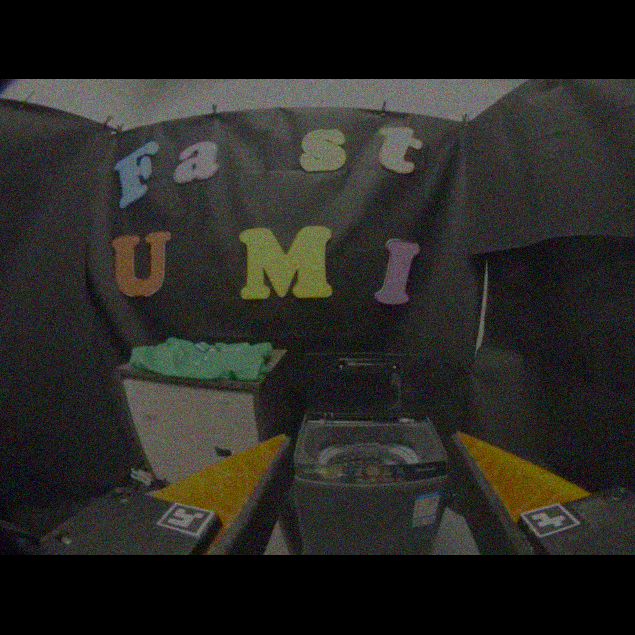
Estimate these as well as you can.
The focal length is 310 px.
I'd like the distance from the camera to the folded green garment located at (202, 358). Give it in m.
0.672m

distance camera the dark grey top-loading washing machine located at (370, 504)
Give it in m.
0.563m

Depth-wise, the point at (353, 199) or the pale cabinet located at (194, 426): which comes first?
the pale cabinet located at (194, 426)

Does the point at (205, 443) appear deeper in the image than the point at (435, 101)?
nope

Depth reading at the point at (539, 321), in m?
0.778m

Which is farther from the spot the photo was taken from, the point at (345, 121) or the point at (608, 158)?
the point at (345, 121)

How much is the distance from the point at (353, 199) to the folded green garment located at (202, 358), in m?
0.871m

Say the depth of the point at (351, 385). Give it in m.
0.868m

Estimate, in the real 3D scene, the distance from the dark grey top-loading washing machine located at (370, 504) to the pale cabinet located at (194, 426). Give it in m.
0.447m

